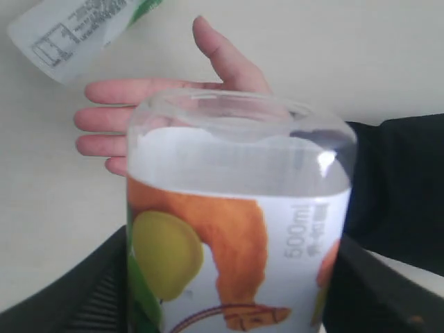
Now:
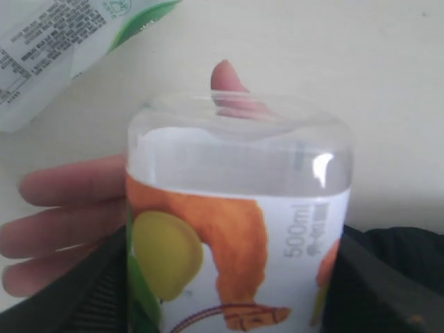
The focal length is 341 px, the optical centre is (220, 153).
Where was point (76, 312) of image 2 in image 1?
on the gripper
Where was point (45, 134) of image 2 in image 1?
[83, 92]
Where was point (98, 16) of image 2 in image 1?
[122, 0]
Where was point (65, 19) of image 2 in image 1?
[101, 3]
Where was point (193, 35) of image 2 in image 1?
[184, 16]
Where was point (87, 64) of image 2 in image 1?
[114, 35]
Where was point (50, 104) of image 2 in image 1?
[86, 71]
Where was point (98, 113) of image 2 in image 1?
[120, 75]
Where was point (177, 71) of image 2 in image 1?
[175, 42]
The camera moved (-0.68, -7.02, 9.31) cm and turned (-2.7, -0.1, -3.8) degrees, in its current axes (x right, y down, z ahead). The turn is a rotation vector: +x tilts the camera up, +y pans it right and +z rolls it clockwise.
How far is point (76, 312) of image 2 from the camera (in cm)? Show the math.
Same point in image 1: it moves with the camera, so can't triangulate
Depth by eye: about 6.9 cm
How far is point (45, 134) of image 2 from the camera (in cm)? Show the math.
Same point in image 1: (83, 92)
Lens distortion: small
Without the rotation = (83, 92) rotated by (2.7, 0.1, 3.8) degrees = (87, 66)
Shift in y = 66 - 134 = -68 px
Pixels from centre = 66 - 153 = -87 px
Depth = (focal length * move down - pixels from centre * move ahead) / shift = (341 * (-7.02) - (-87) * 9.31) / (-68) = (-2393.82 - (-809.97)) / (-68) = -1583.85 / (-68) = 23.3 cm
